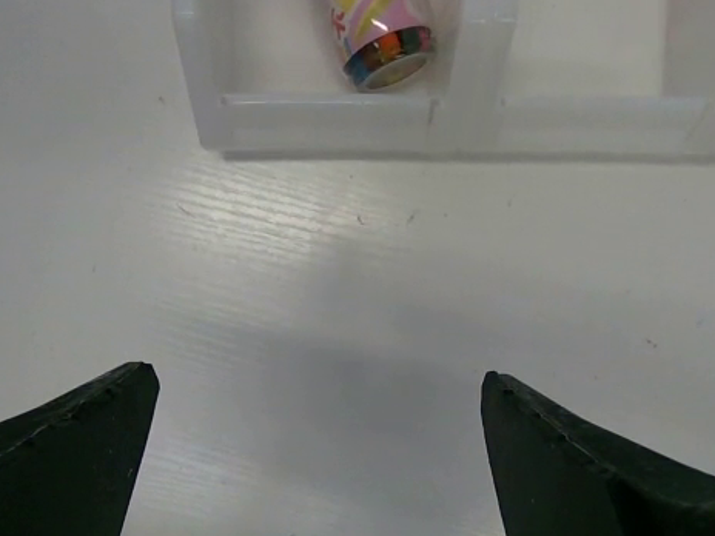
From where this photo was taken, how far away is point column 600, row 5 (mm)? Tell me briefly.

The depth of point column 600, row 5 is 314 millimeters.

How far is point column 352, row 167 from where the picture was taken (mm)? Tell me briefly.

Measured from the camera, point column 352, row 167 is 313 millimeters away.

Find the depth of point column 683, row 90. Answer in mm. Tell me briefly.

In this image, the depth of point column 683, row 90 is roughly 302 millimeters.

Depth check: is point column 85, row 102 in front of point column 480, row 105 from the camera's point of view?

Nope

Find the depth of point column 288, row 535. Answer in mm. Tell me briefly.

The z-distance from the camera to point column 288, row 535 is 315 millimeters.

please estimate depth for point column 570, row 144
Answer in mm. Tell me briefly.

Point column 570, row 144 lies at roughly 290 millimeters from the camera.

